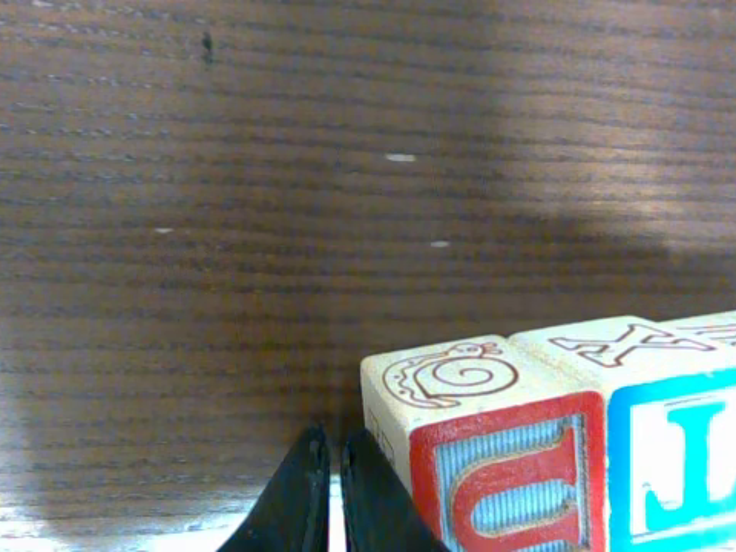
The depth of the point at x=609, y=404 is 8 centimeters.
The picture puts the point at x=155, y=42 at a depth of 8 centimeters.
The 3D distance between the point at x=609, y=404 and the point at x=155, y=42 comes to 9 centimeters.
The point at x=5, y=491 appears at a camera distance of 8 centimeters.
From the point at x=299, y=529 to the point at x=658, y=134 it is 10 centimeters.
